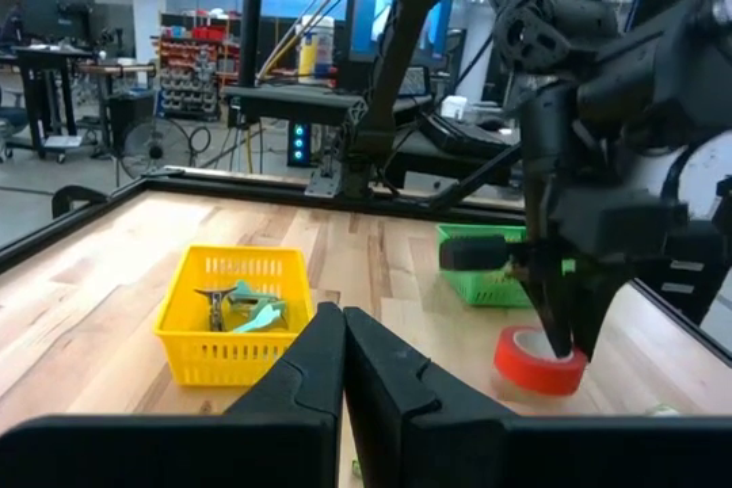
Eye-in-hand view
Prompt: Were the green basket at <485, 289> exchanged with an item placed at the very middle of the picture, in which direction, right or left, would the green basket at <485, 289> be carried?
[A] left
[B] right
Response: [A]

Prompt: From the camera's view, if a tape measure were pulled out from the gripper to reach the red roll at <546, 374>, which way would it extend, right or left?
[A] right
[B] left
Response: [A]

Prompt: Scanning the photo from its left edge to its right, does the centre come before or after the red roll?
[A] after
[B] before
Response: [B]

